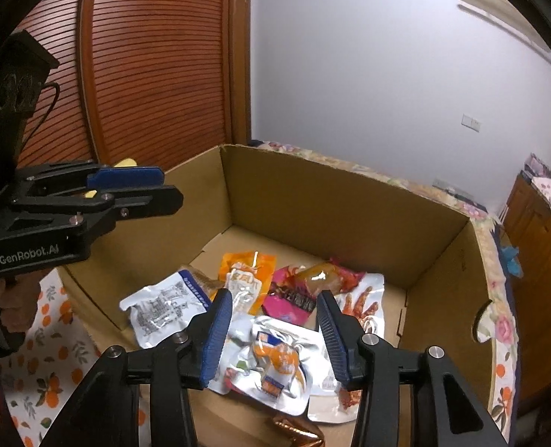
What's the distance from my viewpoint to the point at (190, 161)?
24.0 centimeters
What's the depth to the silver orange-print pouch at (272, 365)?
15.5 centimeters
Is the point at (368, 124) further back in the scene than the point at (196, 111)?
yep
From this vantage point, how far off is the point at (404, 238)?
21.6 centimeters
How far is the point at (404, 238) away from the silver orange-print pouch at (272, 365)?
18.0 centimeters
